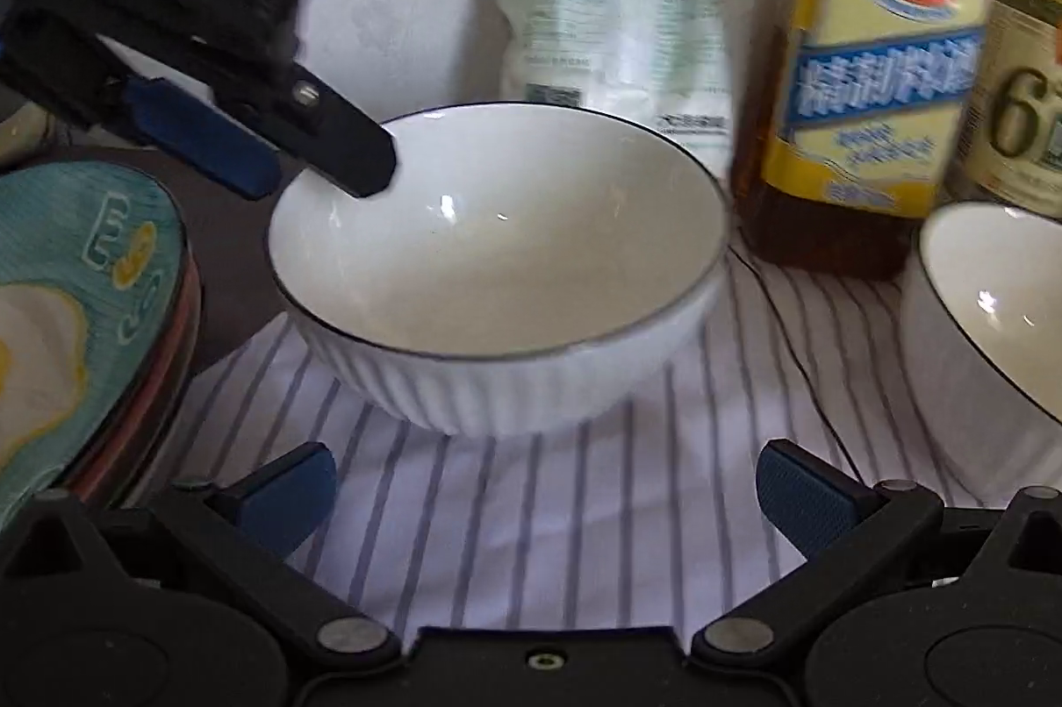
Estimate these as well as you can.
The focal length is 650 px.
### Suppose the image is mirrored so that its top and bottom trade places. Is the plate located at column 11, row 312 then on the right or left side?
Left

### Laying a cloth over one half of the frame, left or right, which half leaves the part of the plate located at column 11, row 312 covered?
Left

